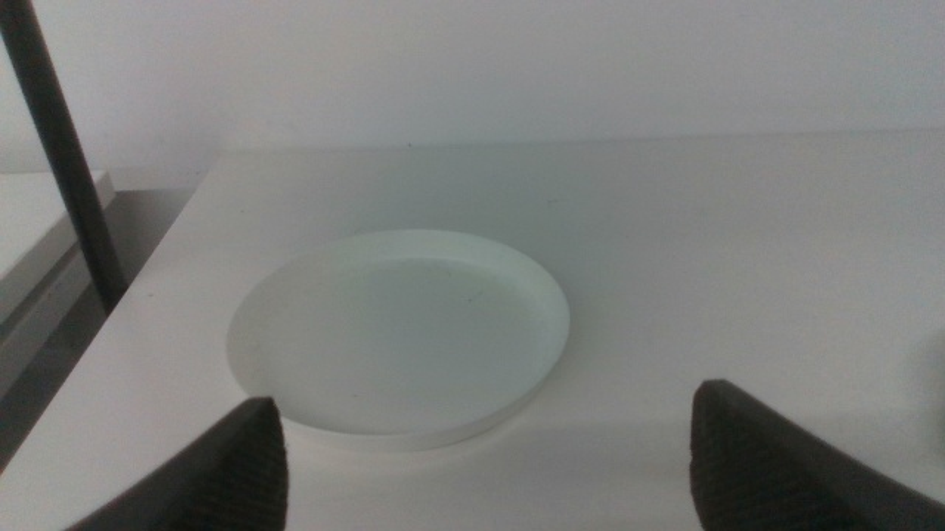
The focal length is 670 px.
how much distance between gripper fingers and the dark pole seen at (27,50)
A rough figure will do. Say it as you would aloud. Forty centimetres
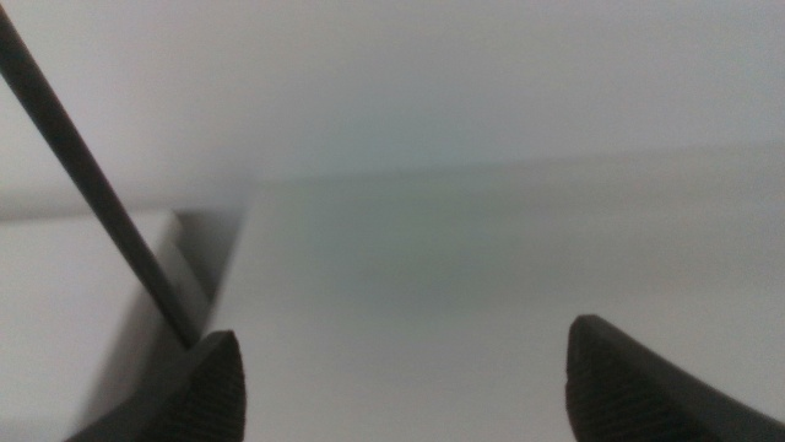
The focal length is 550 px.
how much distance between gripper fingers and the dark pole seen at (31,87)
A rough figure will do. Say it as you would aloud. Thirty-four centimetres
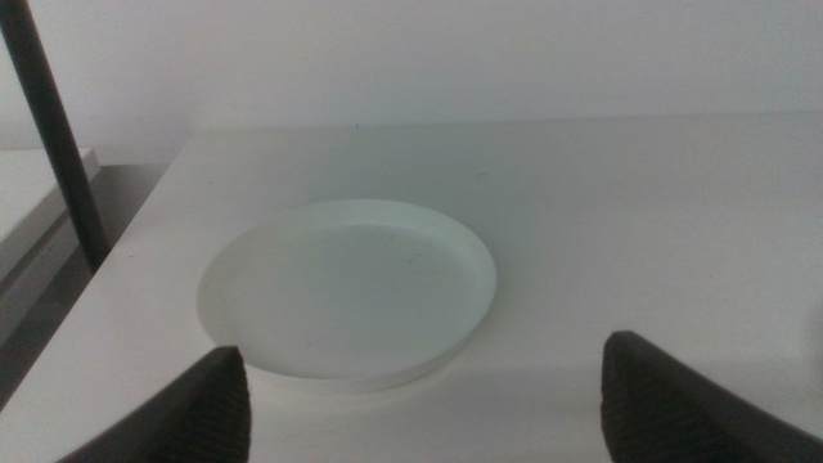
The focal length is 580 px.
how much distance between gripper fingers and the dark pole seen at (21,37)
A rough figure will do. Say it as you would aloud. Forty-one centimetres
